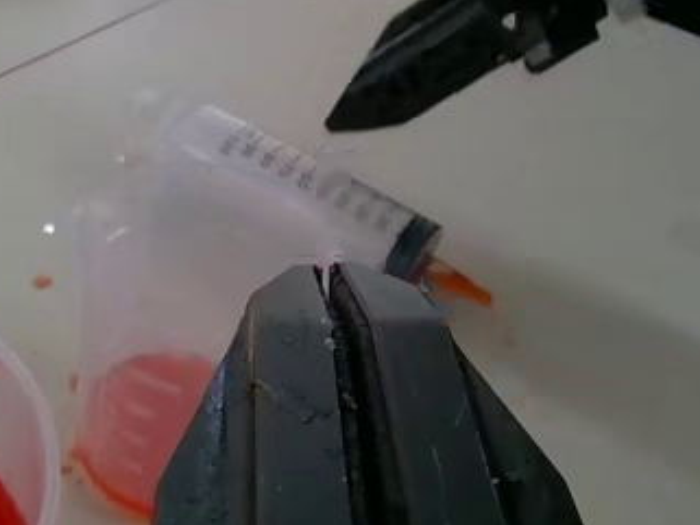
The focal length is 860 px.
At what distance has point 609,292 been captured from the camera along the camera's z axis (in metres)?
0.41

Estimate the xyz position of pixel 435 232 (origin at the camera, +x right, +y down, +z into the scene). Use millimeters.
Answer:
(34, -13, 356)

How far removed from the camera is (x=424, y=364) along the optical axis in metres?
0.07

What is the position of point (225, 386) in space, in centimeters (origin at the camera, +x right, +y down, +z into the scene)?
(-1.1, 1.1, 7.3)

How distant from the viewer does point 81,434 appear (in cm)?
26.5

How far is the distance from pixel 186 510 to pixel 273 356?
0.053 ft

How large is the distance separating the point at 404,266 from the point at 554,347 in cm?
8.1

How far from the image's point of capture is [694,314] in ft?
1.36

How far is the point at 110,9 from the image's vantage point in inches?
19.69

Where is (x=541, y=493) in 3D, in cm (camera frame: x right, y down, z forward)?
(1.4, 1.8, 6.8)

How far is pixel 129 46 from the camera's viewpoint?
18.57 inches

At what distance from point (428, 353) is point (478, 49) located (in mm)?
243

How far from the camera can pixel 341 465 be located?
0.216 feet

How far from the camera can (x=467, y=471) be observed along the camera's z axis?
2.61 inches

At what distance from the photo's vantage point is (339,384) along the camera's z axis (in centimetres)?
7.5
